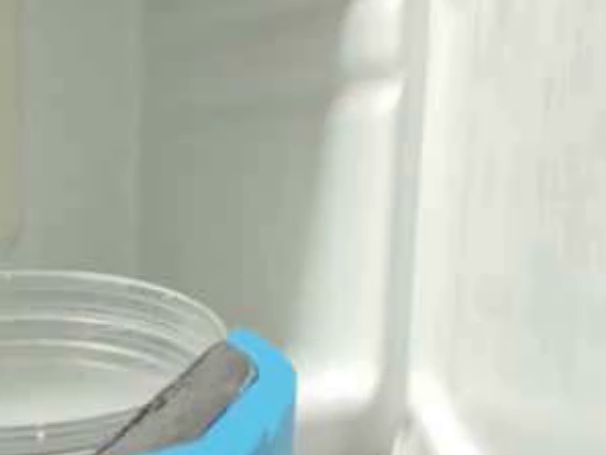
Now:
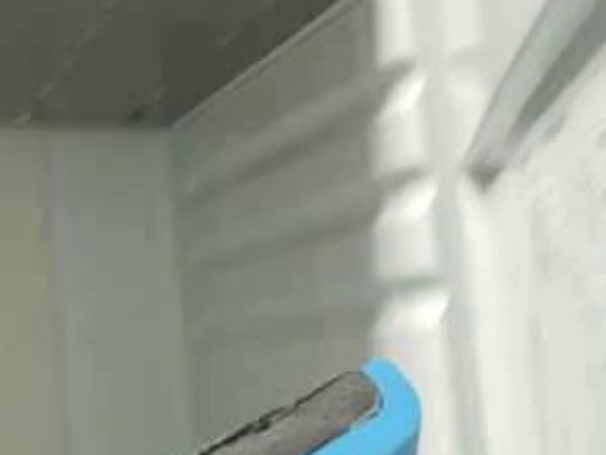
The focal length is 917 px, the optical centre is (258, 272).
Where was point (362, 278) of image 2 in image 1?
[326, 64]
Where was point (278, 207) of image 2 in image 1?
out of view
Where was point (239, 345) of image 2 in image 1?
[196, 122]
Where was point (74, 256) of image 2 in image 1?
[42, 13]
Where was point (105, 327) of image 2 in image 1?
[66, 89]
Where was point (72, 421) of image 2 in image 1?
[27, 175]
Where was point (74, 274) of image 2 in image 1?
[41, 32]
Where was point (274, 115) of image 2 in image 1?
out of view
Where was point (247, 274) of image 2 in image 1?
[213, 53]
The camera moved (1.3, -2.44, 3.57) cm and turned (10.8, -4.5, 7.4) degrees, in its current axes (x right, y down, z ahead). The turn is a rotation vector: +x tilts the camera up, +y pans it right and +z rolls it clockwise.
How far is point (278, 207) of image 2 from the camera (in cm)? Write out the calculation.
In image 1: out of view, so can't triangulate
Depth ≈ 46.7 cm
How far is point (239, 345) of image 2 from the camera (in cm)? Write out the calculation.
In image 1: (196, 122)
Lens distortion: small
With the camera's turn undone = (196, 122) rotated by (-10.8, 4.5, -7.4) degrees = (261, 300)
Disparity in y = 300 - 345 = -45 px
Pixels from centre = 300 - 272 = 28 px
Depth = (focal length · move down - pixels from centre · move ahead) / disparity = (917 · (-2.44) - 28 · 3.57) / (-45) = (-2237.48 - 99.96) / (-45) = -2337.44 / (-45) = 51.9 cm
